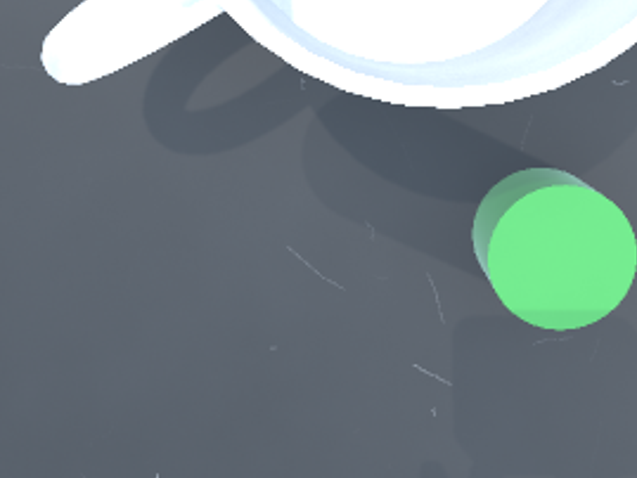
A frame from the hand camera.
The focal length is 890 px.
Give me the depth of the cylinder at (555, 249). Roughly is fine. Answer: 8in
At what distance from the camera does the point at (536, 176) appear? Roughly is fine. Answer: 8in
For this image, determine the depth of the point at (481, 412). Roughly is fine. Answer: 9in
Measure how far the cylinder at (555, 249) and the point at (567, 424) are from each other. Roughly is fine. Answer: 2in
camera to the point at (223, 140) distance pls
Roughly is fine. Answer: 8in
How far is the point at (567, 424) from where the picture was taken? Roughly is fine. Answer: 9in
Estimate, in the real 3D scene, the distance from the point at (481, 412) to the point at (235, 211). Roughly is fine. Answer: 3in
